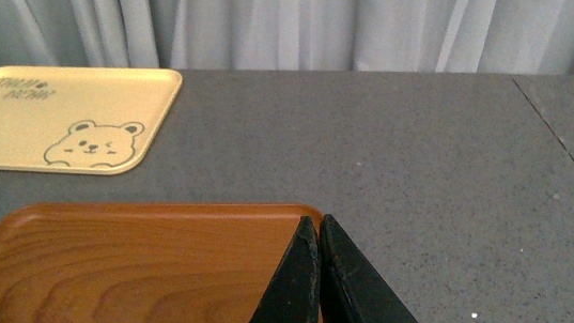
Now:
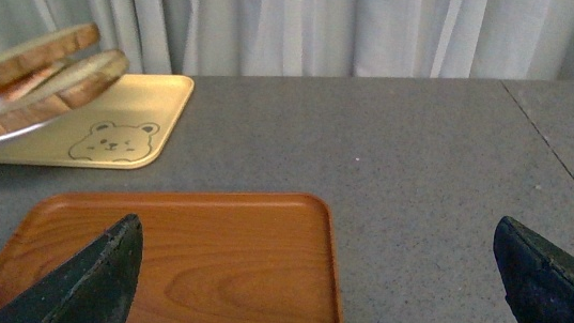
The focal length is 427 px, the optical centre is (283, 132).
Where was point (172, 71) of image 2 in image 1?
[159, 64]
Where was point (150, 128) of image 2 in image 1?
[134, 128]
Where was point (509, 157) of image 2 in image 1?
[522, 162]
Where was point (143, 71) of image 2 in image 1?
[128, 64]
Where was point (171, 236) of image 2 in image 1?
[153, 254]
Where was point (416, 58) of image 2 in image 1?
[421, 51]
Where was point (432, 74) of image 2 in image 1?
[437, 68]
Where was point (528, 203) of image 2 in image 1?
[545, 215]
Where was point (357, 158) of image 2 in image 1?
[358, 163]
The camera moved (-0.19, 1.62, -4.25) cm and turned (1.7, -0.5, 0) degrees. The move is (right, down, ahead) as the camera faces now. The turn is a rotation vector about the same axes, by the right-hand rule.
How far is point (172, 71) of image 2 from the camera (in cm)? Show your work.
Same point in image 1: (159, 64)
Lens distortion: small
Corrected for the turn = (159, 64) rotated by (-1.7, 0.5, 0) degrees = (164, 77)
Disparity in x = 164 − 172 = -8 px, too small to triangulate
Estimated depth ≈ 72.2 cm
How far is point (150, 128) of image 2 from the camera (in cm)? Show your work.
Same point in image 1: (134, 128)
Lens distortion: small
Corrected for the turn = (134, 128) rotated by (-1.7, 0.5, 0) degrees = (138, 141)
Disparity in y = 141 − 128 = 13 px
Pixels from centre = 141 − 132 = 9 px
Depth = (focal length × move down − pixels from centre × move ahead) ÷ disparity = (427 × 1.62 − 9 × (-4.25)) ÷ 13 = (691.74 − (-38.25)) ÷ 13 = 729.99 ÷ 13 = 56.2 cm
